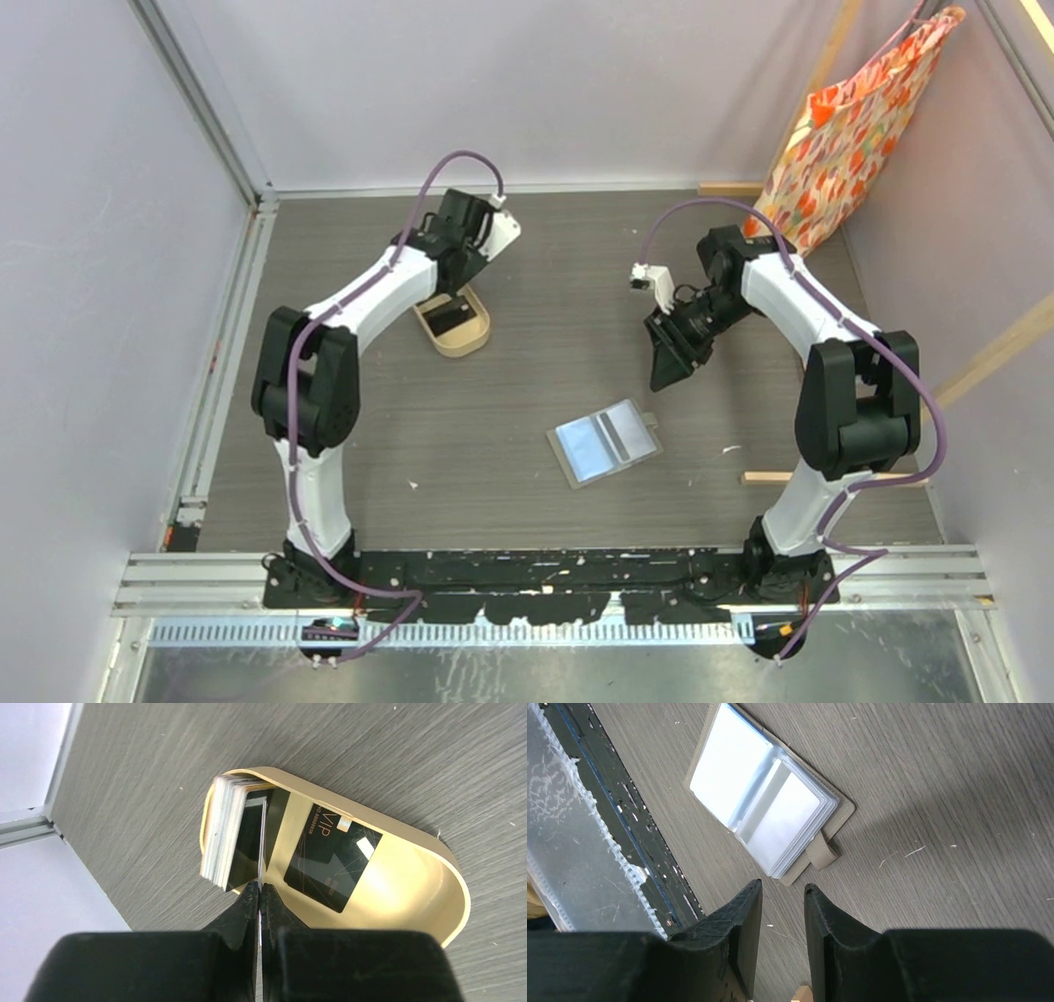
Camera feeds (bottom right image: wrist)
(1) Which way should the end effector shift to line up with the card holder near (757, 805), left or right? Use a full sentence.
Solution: With respect to the fingers, the card holder near (757, 805) is located on the left.
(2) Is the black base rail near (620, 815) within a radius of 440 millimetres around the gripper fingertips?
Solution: yes
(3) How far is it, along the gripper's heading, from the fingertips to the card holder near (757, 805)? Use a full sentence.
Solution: Only counting the approach direction, the card holder near (757, 805) is forward of the fingertip plane by 10.8 centimetres.
